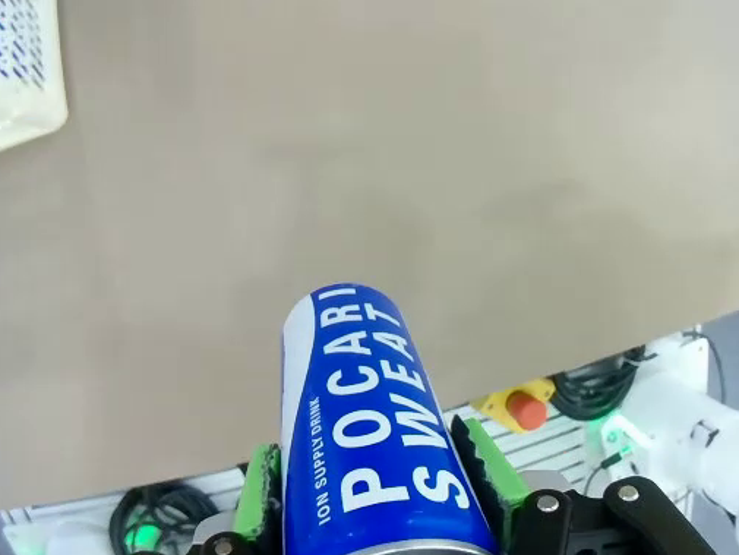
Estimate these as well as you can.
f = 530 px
distance from camera to the spot at pixel (50, 142)?
Options: 270 millimetres | 389 millimetres
=> 389 millimetres
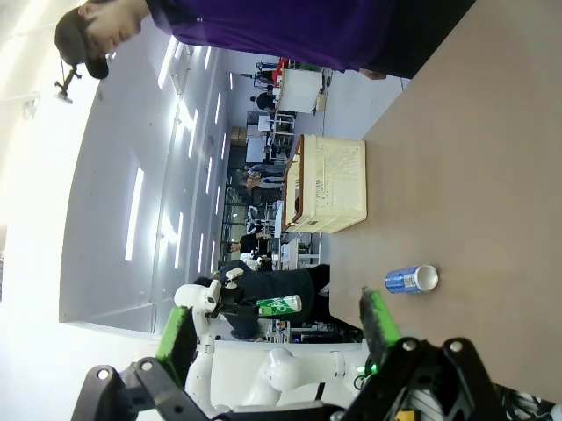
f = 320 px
distance from camera to the spot at pixel (130, 183)?
Options: 4526 millimetres | 2926 millimetres
=> 2926 millimetres
